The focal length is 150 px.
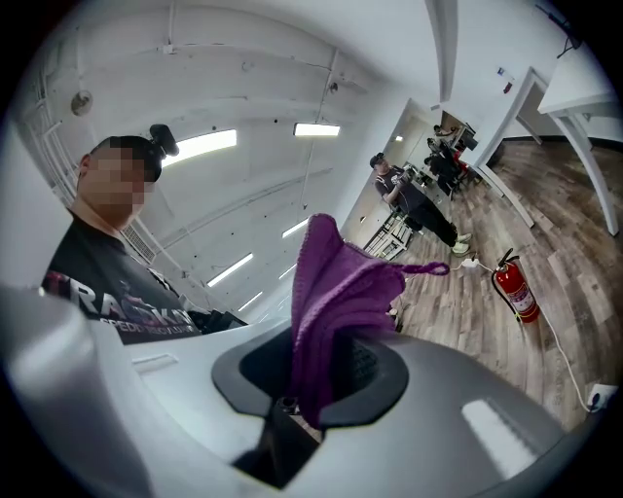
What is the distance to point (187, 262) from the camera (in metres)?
2.636

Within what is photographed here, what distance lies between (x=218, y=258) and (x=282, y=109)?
357.6cm

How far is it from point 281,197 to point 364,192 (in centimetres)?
252.8

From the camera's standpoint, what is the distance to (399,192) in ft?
5.499

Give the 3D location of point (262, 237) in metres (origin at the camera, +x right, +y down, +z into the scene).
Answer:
(-1.657, -0.241, 4.370)

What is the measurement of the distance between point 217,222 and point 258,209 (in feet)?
3.407

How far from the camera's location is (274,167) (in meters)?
2.815

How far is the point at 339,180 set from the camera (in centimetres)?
439.6

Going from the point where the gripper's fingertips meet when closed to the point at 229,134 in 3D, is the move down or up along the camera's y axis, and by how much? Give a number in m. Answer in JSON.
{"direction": "up", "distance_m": 1.269}

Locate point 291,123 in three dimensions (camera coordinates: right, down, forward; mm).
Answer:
(-454, -2239, 2222)

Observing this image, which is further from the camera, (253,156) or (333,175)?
(333,175)

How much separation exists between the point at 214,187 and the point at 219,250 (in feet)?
5.712

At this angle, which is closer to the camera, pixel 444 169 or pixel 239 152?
pixel 239 152

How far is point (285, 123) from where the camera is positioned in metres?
2.153

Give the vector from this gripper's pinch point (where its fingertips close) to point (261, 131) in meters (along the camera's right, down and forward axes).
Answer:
(-0.898, -1.928, 1.887)

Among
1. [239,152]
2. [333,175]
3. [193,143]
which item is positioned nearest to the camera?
[193,143]

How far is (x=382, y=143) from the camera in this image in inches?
120.37

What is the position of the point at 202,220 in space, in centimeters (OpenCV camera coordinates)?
(-211.2, -47.3, 233.9)

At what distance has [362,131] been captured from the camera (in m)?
3.146

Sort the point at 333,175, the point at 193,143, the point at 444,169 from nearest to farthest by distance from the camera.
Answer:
the point at 193,143 < the point at 444,169 < the point at 333,175

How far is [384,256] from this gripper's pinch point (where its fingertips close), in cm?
510.8

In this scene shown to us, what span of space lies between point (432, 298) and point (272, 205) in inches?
149.18

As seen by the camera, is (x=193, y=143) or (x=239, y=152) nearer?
(x=193, y=143)

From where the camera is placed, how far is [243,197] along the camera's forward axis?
279.5 centimetres

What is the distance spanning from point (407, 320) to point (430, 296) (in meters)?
0.402

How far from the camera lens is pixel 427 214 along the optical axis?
1.628 m

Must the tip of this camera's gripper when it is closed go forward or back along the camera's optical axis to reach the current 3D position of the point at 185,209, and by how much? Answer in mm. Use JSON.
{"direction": "forward", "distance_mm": 1818}
